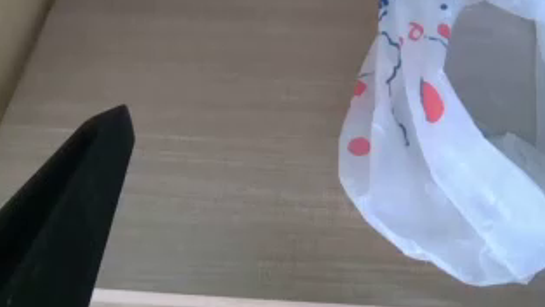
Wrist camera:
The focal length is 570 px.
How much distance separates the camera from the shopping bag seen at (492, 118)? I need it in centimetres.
46.9 cm
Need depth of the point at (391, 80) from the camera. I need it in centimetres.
39.9 cm
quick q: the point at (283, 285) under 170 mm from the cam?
no
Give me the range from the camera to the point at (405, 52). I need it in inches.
14.6 in
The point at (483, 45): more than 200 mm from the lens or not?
yes
